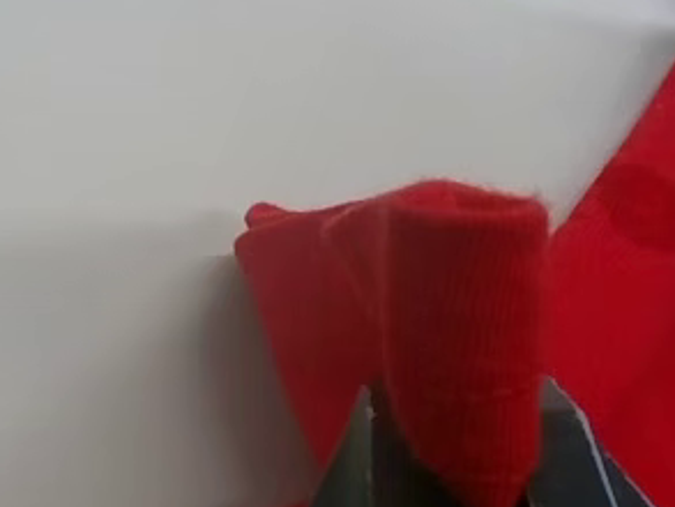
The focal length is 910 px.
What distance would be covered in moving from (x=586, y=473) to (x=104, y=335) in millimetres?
83

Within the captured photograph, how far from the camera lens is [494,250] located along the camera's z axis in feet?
0.197

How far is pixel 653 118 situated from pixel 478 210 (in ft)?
0.754

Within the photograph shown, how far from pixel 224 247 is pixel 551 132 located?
12.0cm

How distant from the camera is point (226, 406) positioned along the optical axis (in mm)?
135

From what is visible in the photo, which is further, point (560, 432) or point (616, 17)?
point (616, 17)

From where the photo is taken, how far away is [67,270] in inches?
5.30

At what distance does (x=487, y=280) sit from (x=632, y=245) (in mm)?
167

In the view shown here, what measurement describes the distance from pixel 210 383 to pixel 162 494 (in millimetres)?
21

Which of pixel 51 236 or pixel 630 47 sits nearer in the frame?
pixel 51 236

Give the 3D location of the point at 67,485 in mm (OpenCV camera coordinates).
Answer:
(-34, 29, 114)

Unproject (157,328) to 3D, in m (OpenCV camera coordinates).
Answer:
(-0.027, 0.011, 0.137)

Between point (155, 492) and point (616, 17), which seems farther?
point (616, 17)

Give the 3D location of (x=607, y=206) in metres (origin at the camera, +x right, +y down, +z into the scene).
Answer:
(0.067, -0.012, 0.227)

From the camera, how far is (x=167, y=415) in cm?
12.8

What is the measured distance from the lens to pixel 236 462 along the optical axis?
130 millimetres

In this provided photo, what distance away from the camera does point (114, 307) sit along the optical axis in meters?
0.135

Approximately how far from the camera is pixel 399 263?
0.063 metres

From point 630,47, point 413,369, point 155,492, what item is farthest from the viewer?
point 630,47

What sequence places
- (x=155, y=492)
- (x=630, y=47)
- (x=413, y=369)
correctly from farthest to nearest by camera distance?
(x=630, y=47) → (x=155, y=492) → (x=413, y=369)

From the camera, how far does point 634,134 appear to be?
0.263 metres

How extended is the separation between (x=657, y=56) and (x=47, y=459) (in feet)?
0.856

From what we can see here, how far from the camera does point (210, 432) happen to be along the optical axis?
130 mm
